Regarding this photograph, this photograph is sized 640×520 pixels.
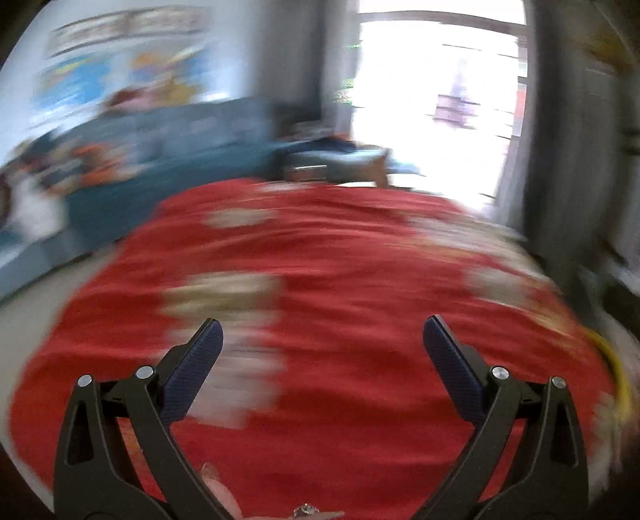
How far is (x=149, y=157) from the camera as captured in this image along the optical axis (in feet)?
5.435

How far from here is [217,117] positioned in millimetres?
2031

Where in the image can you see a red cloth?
[339, 259]

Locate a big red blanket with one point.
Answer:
(320, 281)

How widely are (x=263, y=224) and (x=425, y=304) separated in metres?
0.291

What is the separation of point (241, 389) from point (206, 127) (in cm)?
247.5

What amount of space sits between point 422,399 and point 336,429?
0.263 ft

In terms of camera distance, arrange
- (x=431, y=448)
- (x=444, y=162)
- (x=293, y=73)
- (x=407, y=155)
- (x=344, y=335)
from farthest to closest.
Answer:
(x=293, y=73), (x=407, y=155), (x=444, y=162), (x=344, y=335), (x=431, y=448)

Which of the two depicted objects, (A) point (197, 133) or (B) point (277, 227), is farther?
(A) point (197, 133)

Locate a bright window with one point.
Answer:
(439, 92)

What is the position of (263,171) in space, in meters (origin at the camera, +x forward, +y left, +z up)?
(1.928, 0.465, 0.693)

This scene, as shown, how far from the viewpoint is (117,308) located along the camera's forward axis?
0.230 metres

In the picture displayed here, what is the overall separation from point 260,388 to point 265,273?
0.158 metres

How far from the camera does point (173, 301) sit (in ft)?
0.853

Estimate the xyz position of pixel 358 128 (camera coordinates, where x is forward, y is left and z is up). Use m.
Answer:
(2.616, -0.457, 1.497)

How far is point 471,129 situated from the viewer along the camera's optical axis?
1.805m

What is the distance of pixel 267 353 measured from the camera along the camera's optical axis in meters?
0.217

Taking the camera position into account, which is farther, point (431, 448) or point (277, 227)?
point (277, 227)

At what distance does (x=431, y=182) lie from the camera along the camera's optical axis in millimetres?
1483

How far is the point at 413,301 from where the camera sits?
285 millimetres

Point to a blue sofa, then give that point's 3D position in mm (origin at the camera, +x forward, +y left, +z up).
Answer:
(180, 152), at (1853, 1273, 940)
